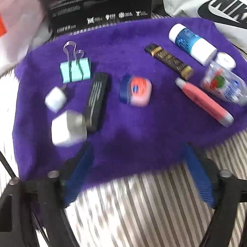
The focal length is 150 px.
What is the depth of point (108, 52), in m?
0.220
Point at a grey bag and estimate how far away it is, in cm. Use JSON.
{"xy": [239, 8], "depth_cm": 18.4}
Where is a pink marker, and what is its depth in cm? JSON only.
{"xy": [205, 102], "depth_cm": 16.9}
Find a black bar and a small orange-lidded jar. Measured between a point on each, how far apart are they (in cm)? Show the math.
Black bar: at (97, 104), depth ~ 16.6 cm
Small orange-lidded jar: at (137, 91), depth ~ 16.5 cm
Gap across the image ~ 4.8 cm
Depth gap = 16.6 - 16.5 = 0.1 cm
Distance = sqrt(gap across the image**2 + depth gap**2) = sqrt(4.8**2 + 0.1**2) = 4.8 cm
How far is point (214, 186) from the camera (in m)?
0.064
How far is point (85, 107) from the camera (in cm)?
16.3
